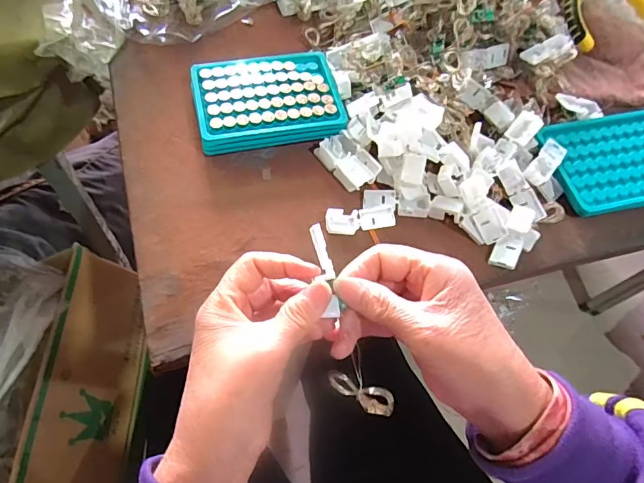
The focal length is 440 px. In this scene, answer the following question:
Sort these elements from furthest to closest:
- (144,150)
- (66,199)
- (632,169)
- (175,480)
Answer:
(66,199) > (632,169) > (144,150) > (175,480)

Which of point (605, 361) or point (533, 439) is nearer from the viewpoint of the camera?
point (533, 439)

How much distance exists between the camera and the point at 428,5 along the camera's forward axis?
1.477 ft

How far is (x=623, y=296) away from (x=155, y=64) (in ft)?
3.758

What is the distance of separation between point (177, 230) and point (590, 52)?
467mm

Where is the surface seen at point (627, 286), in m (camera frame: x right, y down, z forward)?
(0.697, 0.106, 1.113)

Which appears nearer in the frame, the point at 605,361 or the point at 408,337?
the point at 408,337

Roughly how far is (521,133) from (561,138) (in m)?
0.059

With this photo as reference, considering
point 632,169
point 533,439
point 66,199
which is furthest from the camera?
point 66,199

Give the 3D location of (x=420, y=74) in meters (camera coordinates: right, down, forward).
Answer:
(0.088, -0.153, 0.422)

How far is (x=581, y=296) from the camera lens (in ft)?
4.023

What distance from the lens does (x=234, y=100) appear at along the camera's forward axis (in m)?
0.404

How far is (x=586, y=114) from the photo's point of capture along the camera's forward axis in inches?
18.49

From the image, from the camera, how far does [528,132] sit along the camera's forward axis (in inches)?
16.33

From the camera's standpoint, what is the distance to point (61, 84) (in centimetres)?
46.6

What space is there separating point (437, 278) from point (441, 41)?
278 mm

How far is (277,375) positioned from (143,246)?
180 millimetres

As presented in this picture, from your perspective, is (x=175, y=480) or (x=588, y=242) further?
(x=588, y=242)

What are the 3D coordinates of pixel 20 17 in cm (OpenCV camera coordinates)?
(-29.4, -21.9, 40.7)

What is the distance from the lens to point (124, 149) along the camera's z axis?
39.5cm

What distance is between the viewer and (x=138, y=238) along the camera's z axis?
35.3 centimetres

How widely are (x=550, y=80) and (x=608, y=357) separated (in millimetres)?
935

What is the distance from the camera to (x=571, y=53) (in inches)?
18.27
